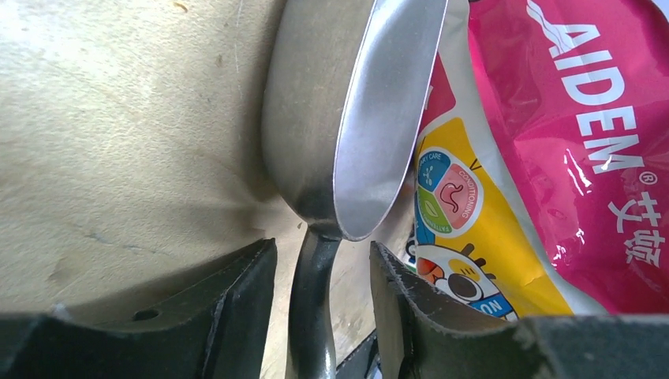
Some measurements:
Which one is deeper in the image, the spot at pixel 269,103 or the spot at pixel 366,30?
the spot at pixel 269,103
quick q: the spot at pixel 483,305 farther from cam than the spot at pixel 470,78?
yes
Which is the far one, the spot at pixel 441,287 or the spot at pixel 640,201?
the spot at pixel 441,287
